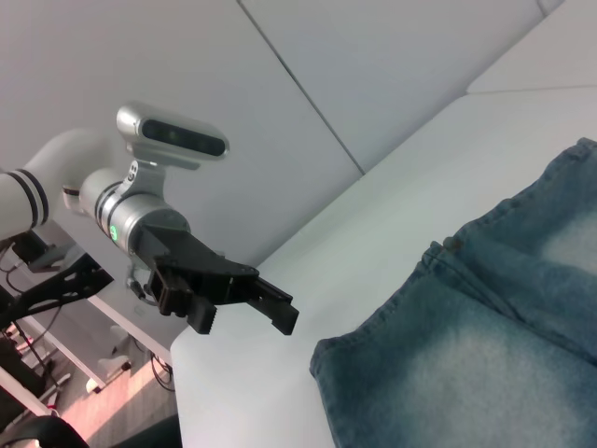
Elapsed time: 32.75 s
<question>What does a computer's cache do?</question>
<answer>It keeps frequently used data close at hand so it can be accessed faster.</answer>
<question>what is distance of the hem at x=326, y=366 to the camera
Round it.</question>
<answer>52 centimetres</answer>
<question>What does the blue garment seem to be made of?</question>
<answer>Denim</answer>
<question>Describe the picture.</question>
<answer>A robot arm with a black gripper and a mounted camera reaches over a white table where some blue fabric lies, with a pale panelled wall behind.</answer>
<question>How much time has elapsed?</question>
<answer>32.75 s</answer>
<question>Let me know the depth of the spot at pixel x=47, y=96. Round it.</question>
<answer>75 centimetres</answer>
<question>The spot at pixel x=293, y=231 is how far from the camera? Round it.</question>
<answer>90 centimetres</answer>
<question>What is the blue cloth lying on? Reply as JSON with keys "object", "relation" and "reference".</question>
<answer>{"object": "blue cloth", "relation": "on", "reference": "white table"}</answer>
